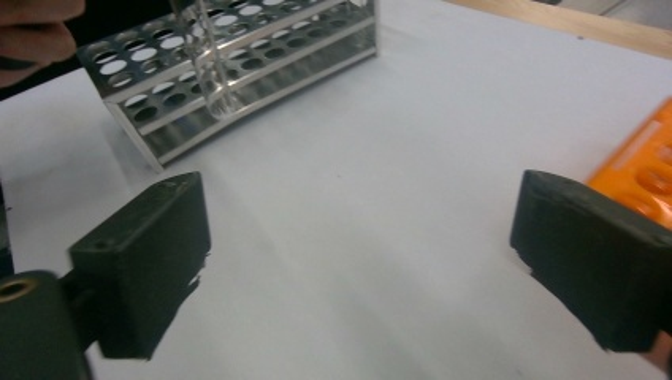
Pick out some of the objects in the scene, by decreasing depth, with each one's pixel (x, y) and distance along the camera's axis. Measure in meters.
metal test tube rack: [271, 49]; 0.298 m
orange plastic rack: [637, 176]; 0.161 m

